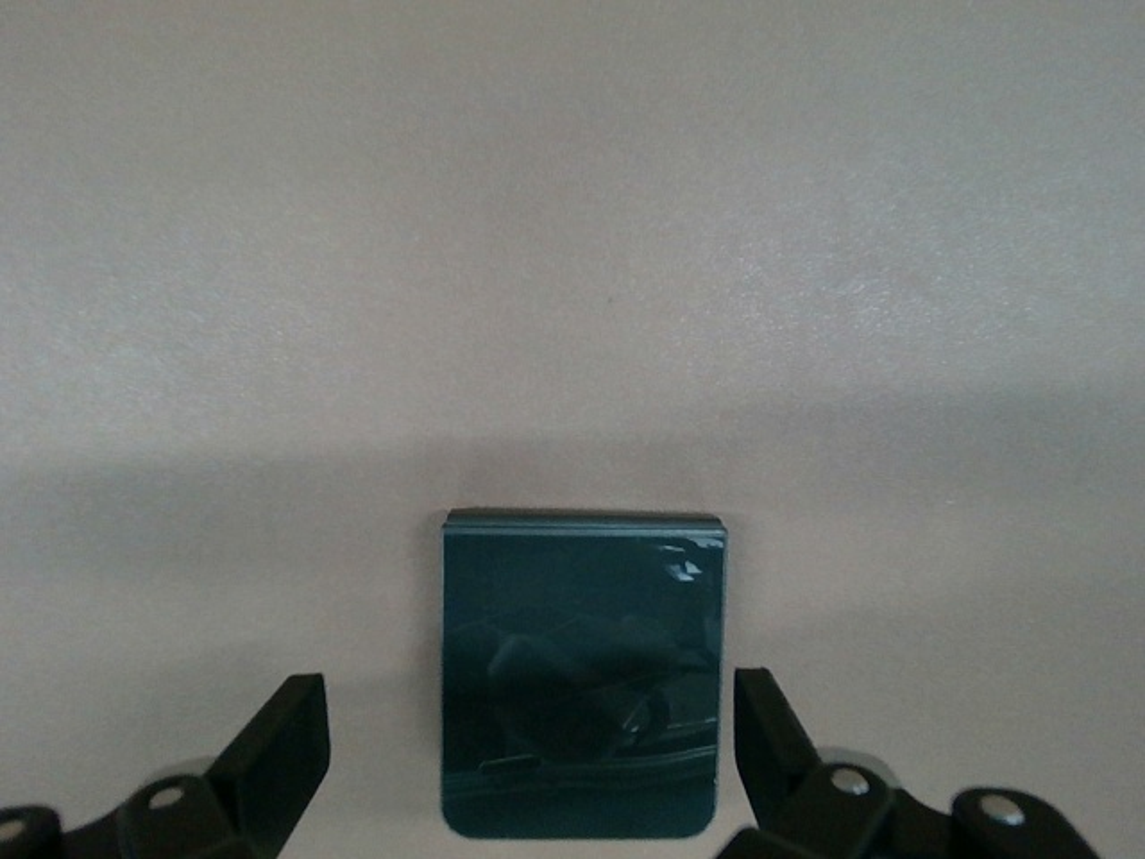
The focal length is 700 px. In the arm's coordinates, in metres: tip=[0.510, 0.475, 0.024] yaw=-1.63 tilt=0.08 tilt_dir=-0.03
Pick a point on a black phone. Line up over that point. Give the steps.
Black phone: at (582, 670)
Where the gripper would land: (532, 676)
Offset right in the image: about 0.012 m
Offset up in the image: about 0.002 m
Image right, in the arm's axes = (cos(yaw), sin(yaw)) = (cos(-1.63), sin(-1.63)) = (-0.059, -0.998)
Image up, in the arm's axes = (-sin(yaw), cos(yaw)) = (0.998, -0.059)
Move = offset right * image right + offset up * image up = 0.012 * (-0.059, -0.998) + 0.002 * (0.998, -0.059) = (0.001, -0.012) m
New position = tip + move = (0.510, 0.475) + (0.001, -0.012) = (0.511, 0.463) m
Distance to move = sqrt(0.001^2 + (-0.012)^2) = 0.012 m
Lined up already (within 0.02 m)? 0.012 < 0.02, so yes
